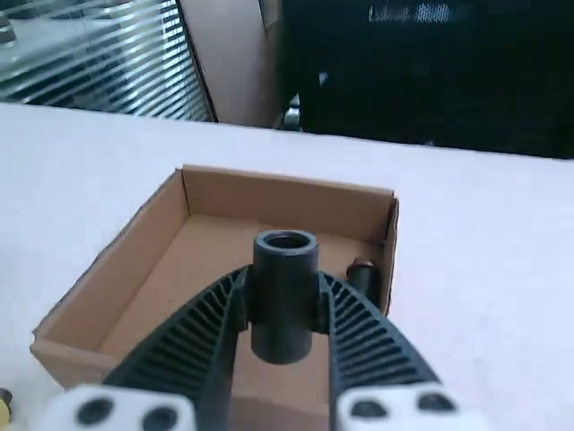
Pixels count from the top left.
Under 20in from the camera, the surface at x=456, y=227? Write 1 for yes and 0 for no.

1

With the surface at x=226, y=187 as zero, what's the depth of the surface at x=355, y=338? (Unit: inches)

-7.6in

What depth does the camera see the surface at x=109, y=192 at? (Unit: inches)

13.8in

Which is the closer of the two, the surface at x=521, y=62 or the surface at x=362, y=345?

the surface at x=362, y=345

